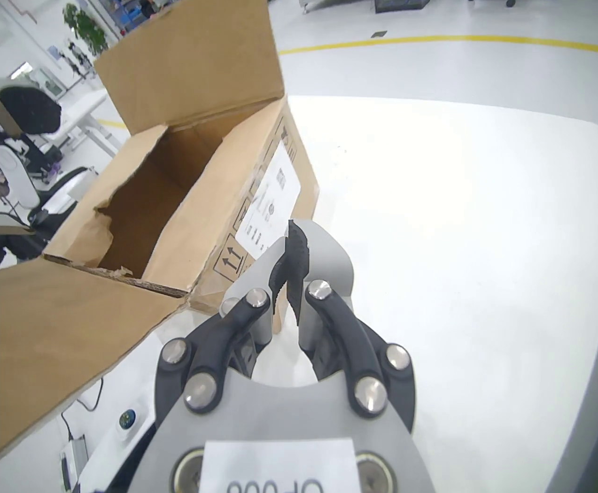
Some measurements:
<question>How much distance separates the camera from the spot at pixel (65, 460)?
Options: 147.4 cm | 85.3 cm</question>
<answer>85.3 cm</answer>
<question>Does the camera see the spot at pixel (257, 9) at a greater distance than the spot at pixel (466, 108)?
Options: Yes | No</question>
<answer>No</answer>
<question>So which is further, the spot at pixel (486, 404) or the spot at pixel (118, 66)?
Options: the spot at pixel (486, 404) | the spot at pixel (118, 66)</question>
<answer>the spot at pixel (118, 66)</answer>
<question>camera to the spot at pixel (65, 182) longer than camera to the spot at pixel (503, 211)?
Options: No | Yes</question>
<answer>Yes</answer>
